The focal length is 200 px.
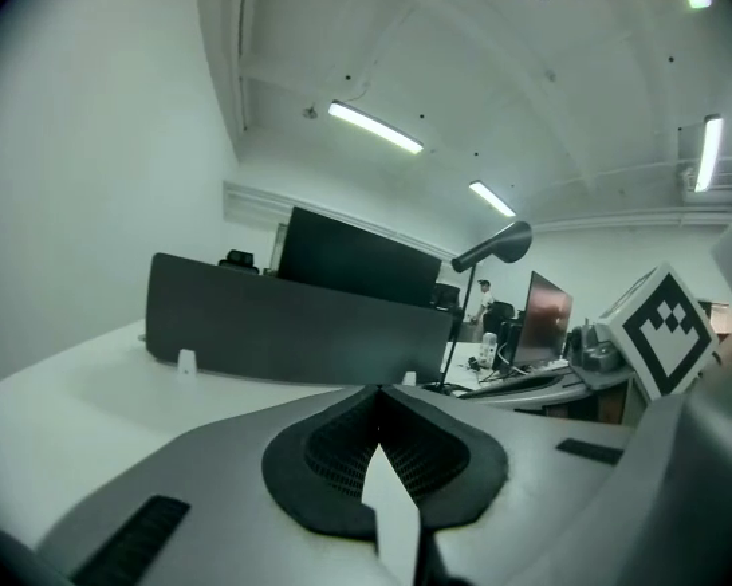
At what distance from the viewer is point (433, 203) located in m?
3.742

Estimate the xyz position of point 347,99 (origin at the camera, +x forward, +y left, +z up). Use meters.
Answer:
(1.961, 0.265, 2.458)

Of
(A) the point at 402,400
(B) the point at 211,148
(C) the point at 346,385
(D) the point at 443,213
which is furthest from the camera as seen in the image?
(D) the point at 443,213

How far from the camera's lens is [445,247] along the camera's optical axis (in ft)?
12.839

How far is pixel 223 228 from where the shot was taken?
2760mm

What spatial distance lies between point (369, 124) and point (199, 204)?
2115mm

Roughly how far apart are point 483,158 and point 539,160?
896 mm

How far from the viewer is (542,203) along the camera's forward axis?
2928 millimetres

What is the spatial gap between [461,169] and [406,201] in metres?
1.150

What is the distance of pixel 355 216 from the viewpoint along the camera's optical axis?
10.048 ft

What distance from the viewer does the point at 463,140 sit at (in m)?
2.312

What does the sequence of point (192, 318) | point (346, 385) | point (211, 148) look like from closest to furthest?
point (192, 318) < point (346, 385) < point (211, 148)

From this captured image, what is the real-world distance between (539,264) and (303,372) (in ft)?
14.683

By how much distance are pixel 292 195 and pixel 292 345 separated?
3.116m

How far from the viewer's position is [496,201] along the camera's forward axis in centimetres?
266.8

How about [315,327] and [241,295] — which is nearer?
[241,295]

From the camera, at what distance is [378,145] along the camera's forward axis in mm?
2808

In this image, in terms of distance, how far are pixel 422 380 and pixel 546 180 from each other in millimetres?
3996

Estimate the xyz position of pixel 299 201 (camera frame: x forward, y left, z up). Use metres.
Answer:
(2.773, 0.996, 1.346)

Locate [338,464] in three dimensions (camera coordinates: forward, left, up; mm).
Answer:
(69, 12, -70)

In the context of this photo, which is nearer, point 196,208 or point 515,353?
point 515,353

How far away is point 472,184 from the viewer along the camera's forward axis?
2492 millimetres
